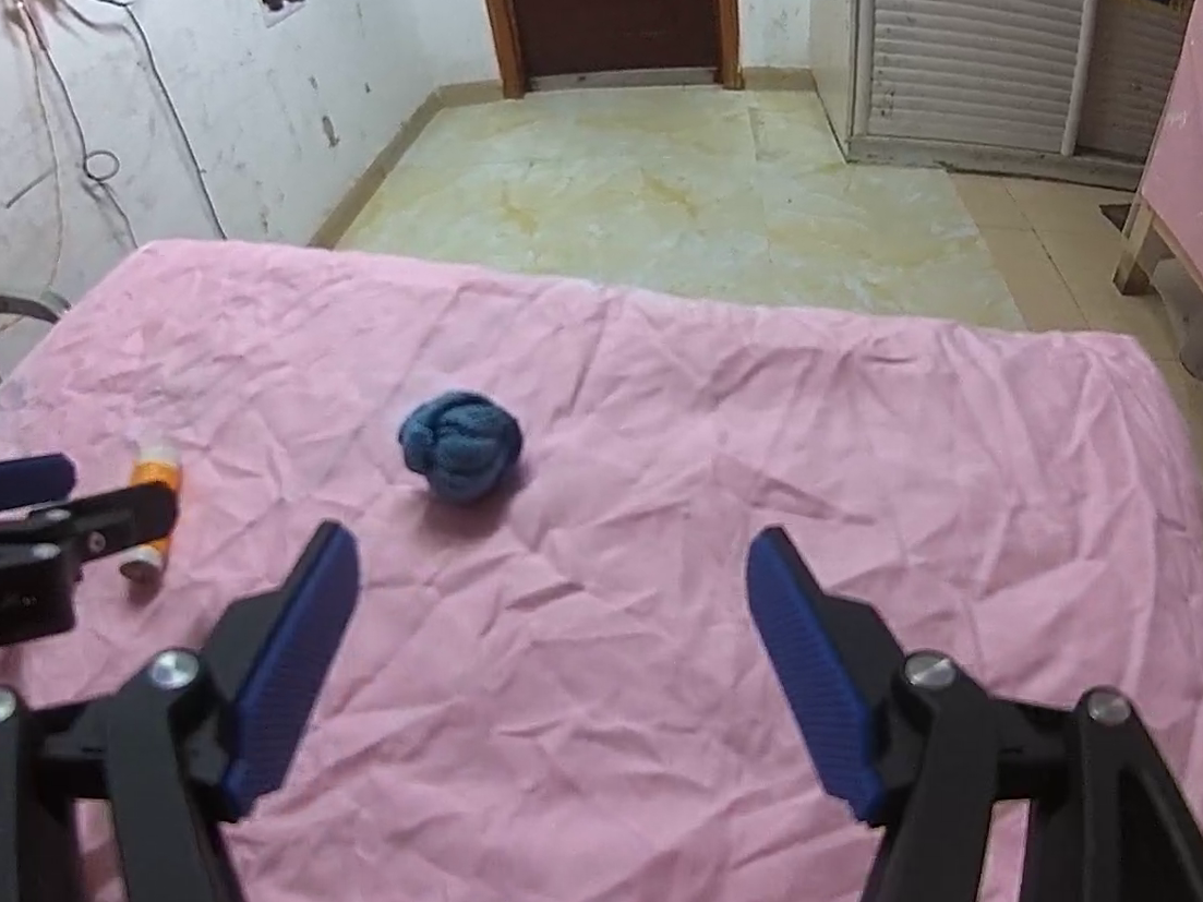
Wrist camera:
Question: Suppose the robot is aiming for the blue cloth ball but is positioned above the spool by mistake. To fix this, should it move right or left?
Answer: Right.

Question: Sweeping the blue cloth ball closer to the spool: fingers go on which side of the blue cloth ball, right or left, in the camera view?
Answer: Right.

